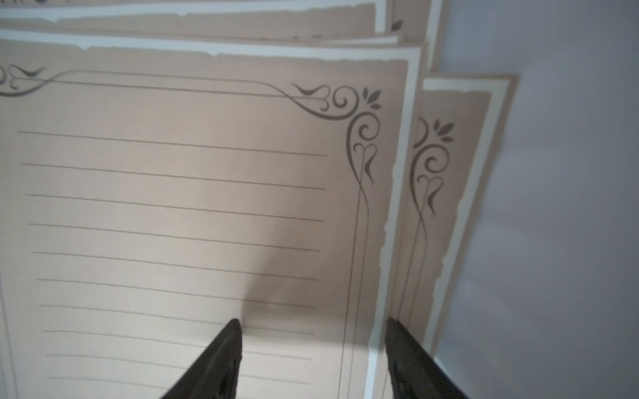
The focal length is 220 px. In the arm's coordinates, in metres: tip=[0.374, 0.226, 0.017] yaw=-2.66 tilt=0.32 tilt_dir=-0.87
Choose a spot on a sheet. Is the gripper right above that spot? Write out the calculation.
Sheet: pixel (464, 105)
Where the gripper would land: (313, 328)
Offset right in the image ≈ 0.051 m
Offset up in the image ≈ 0.083 m
Image right, in the arm's axes = (cos(yaw), sin(yaw)) = (cos(-2.66), sin(-2.66)) = (-0.886, -0.463)
Image up, in the arm's axes = (-sin(yaw), cos(yaw)) = (0.463, -0.886)
Move = offset right × image right + offset up × image up = 0.051 × (-0.886, -0.463) + 0.083 × (0.463, -0.886) = (-0.007, -0.097) m
Goal = tip + move = (0.374, 0.226) + (-0.007, -0.097) = (0.367, 0.129) m
Length of the move = √((-0.007)² + (-0.097)²) = 0.097 m
Lined up (within 0.02 m)? 0.097 ≥ 0.02, so no
